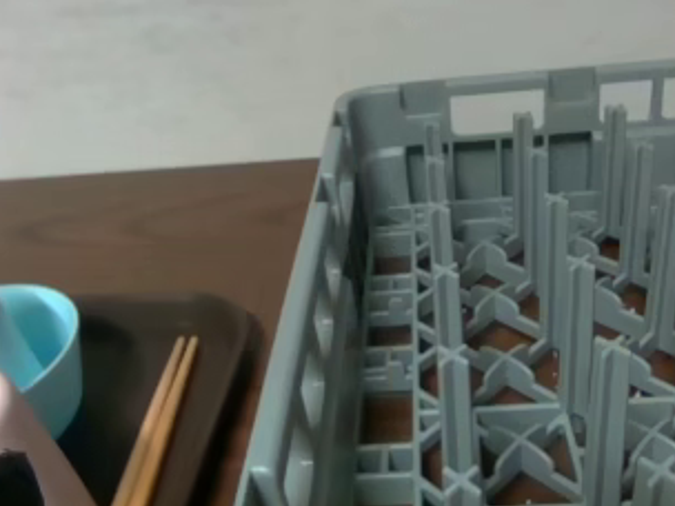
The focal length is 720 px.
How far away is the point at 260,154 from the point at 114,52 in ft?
0.468

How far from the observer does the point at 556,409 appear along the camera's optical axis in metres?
0.310

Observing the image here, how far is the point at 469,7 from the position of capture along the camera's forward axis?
1.790 ft

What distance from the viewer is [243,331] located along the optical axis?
0.410 m

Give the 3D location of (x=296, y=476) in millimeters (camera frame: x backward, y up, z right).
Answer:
(-214, -66, -12)

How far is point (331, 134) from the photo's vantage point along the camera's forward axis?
40.3 cm

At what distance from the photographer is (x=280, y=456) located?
20.3cm

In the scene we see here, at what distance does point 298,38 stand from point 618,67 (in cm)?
25.5

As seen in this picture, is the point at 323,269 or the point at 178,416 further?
the point at 178,416

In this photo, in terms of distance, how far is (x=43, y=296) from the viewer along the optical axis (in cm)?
38.5

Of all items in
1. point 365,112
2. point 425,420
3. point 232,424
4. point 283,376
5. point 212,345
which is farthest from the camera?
point 365,112

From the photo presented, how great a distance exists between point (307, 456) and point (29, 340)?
221mm

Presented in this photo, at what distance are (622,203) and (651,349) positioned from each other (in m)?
0.119

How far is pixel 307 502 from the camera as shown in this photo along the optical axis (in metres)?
0.214

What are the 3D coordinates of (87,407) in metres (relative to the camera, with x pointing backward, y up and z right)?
(-0.377, -0.079, -0.127)

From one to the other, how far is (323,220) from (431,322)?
10.6cm

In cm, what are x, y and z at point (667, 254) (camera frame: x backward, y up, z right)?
(-33.6, -0.1, 15.9)

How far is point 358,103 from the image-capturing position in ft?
1.499

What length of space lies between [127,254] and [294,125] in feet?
0.590

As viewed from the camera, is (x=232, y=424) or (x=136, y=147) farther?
(x=136, y=147)

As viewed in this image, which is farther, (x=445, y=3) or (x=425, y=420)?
(x=445, y=3)

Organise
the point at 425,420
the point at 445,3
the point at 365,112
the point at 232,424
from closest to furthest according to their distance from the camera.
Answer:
the point at 425,420
the point at 232,424
the point at 365,112
the point at 445,3

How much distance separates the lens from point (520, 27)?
0.549 m
